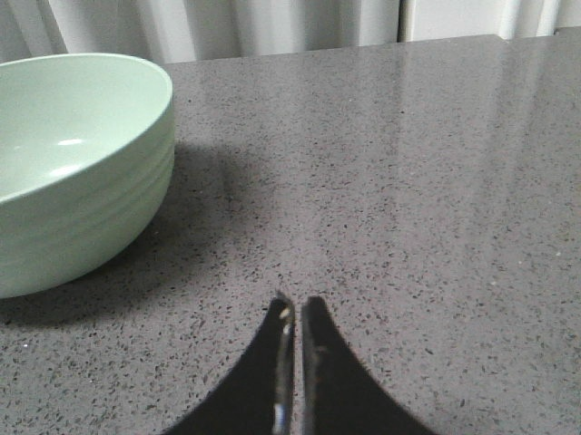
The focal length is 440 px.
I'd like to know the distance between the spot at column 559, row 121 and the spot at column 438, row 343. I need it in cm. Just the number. 27.1
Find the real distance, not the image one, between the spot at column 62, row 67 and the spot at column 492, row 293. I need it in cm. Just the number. 33.1
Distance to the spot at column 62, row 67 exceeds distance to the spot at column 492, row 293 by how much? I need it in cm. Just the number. 8.7
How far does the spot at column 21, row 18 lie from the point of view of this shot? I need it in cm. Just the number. 58.8
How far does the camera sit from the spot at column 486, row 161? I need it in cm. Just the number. 34.9
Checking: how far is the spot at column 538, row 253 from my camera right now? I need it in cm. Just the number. 26.7
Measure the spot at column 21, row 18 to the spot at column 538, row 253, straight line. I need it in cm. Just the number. 65.9
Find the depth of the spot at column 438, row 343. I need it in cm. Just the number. 22.3
